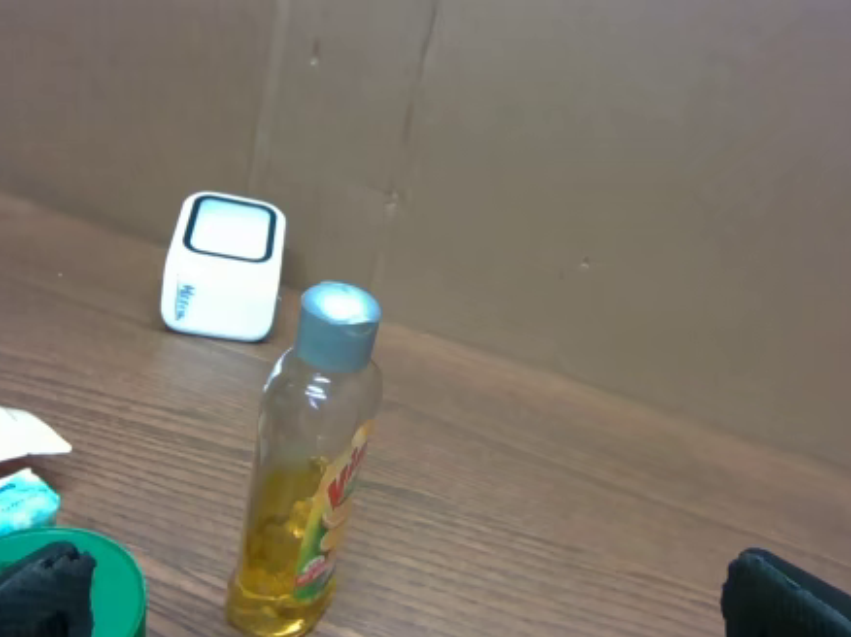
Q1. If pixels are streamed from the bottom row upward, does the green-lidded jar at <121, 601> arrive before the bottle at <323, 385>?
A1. yes

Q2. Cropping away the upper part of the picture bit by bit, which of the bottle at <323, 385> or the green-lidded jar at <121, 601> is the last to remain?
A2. the green-lidded jar

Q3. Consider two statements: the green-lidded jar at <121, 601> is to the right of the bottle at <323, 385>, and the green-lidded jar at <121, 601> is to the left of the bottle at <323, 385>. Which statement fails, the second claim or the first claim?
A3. the first claim

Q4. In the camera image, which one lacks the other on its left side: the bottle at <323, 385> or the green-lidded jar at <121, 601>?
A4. the green-lidded jar

